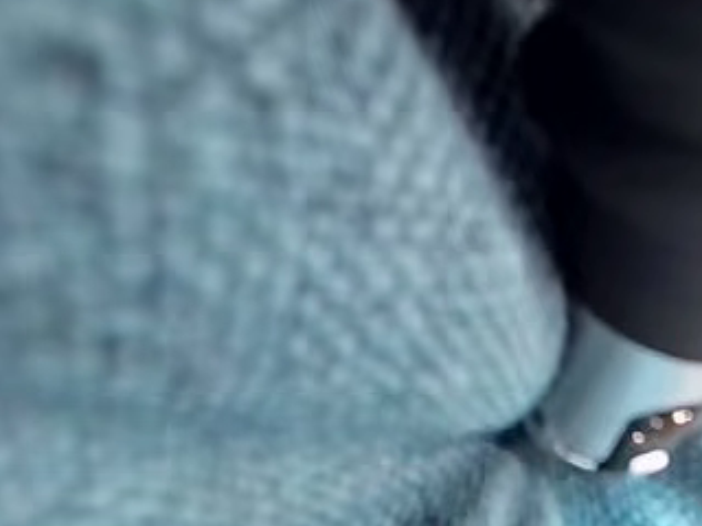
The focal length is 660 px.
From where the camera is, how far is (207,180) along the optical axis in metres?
0.046

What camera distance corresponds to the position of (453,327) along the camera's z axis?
60 millimetres

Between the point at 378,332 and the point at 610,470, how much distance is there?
0.048m

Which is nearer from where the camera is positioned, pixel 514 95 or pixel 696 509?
pixel 514 95

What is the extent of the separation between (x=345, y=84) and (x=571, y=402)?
0.164 ft

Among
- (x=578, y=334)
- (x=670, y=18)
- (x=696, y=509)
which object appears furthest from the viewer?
(x=696, y=509)

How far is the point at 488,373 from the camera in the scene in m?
0.065

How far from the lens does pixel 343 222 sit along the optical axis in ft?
0.168

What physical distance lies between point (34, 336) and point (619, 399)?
58 millimetres

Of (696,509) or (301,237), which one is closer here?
(301,237)

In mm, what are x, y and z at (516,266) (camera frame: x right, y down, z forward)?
(16, 0, 61)

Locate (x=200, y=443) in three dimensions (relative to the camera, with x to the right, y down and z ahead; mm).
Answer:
(-11, 14, 55)

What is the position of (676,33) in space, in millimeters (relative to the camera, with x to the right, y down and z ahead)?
(23, -17, 44)

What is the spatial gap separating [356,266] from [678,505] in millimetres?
71

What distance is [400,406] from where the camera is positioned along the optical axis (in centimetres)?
6.2

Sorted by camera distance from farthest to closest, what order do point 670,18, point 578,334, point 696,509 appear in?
point 696,509 > point 578,334 > point 670,18

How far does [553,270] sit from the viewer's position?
0.065 metres

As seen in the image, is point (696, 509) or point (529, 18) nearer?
point (529, 18)

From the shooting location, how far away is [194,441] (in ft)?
0.179

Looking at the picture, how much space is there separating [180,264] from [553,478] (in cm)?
6.3

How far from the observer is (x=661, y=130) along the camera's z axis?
0.050 meters

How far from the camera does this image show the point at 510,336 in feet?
0.210
